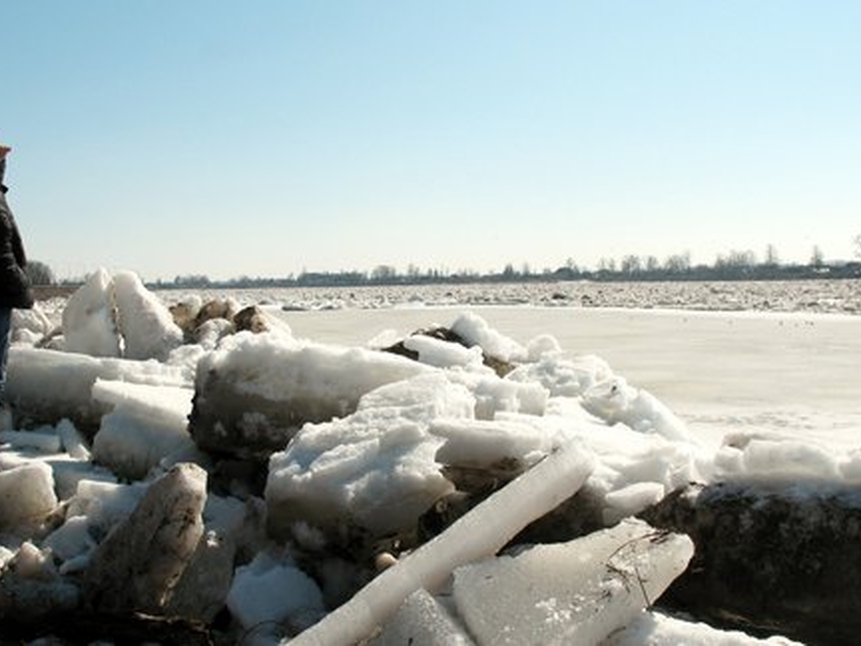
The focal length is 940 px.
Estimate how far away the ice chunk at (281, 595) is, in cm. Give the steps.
Endpoints: (225, 601), (324, 602)
True span: about 31.2 cm
Span in pixels = sqrt((324 - 225)^2 + (602 - 601)^2) = 99 px
Depth = focal length * true span / span in pixels = 940 * 31.2 / 99 = 296.2 cm
